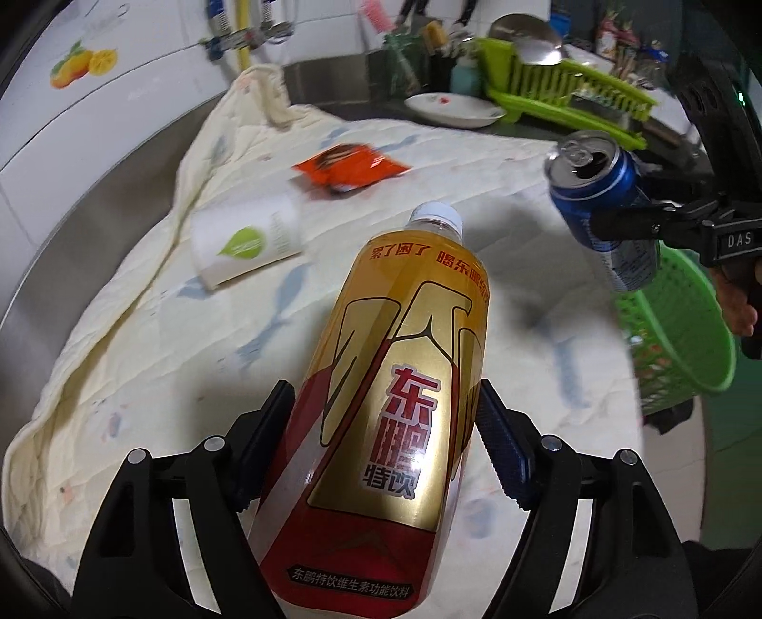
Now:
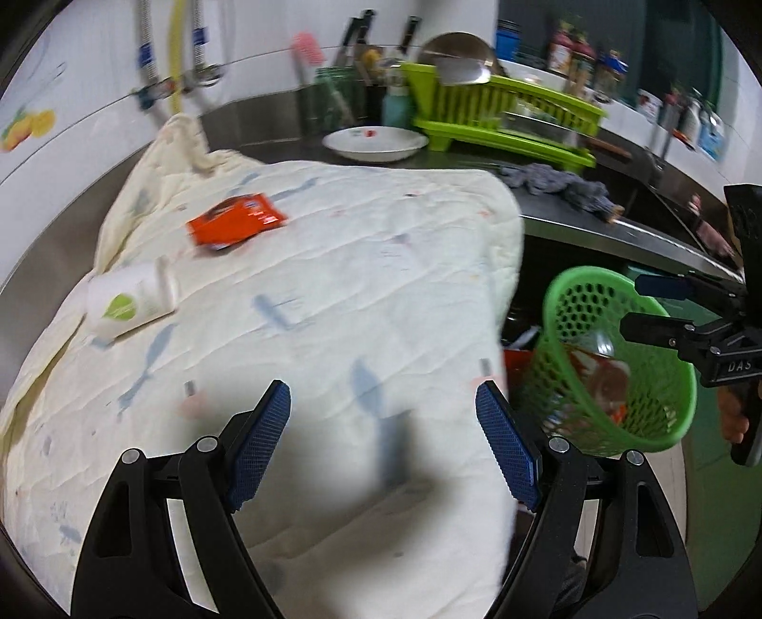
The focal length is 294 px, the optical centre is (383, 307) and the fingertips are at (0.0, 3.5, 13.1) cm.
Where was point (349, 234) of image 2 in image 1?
[473, 187]
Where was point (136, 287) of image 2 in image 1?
[268, 220]
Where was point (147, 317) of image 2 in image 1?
[272, 257]
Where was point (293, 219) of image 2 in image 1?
[411, 170]
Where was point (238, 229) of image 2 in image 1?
[363, 173]
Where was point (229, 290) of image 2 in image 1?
[366, 231]
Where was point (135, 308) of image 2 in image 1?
[263, 244]
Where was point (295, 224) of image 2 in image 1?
[414, 174]
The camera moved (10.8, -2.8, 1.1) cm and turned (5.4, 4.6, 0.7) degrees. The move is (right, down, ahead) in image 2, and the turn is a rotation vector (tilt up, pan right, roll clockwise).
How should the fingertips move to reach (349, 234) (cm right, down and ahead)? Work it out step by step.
In image 1: (473, 187)
Lens distortion: too large to triangulate
Depth ≈ 29.6 cm
Right of the camera ≈ -3.5 cm
Down from the camera ≈ -7.6 cm
Offset = (right, down, depth) − fingertips = (-3.5, -7.6, 29.6) − (0.0, 3.5, 13.1) = (-3.5, -11.1, 16.5) cm
Is that point where the fingertips would close? no
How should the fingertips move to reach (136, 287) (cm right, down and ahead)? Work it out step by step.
In image 1: (268, 220)
Lens distortion: too large to triangulate
Depth ≈ 18.2 cm
Right of the camera ≈ -20.8 cm
Down from the camera ≈ -1.7 cm
Offset = (right, down, depth) − fingertips = (-20.8, -1.7, 18.2) − (0.0, 3.5, 13.1) = (-20.8, -5.2, 5.1) cm
Is that point where the fingertips would close? no
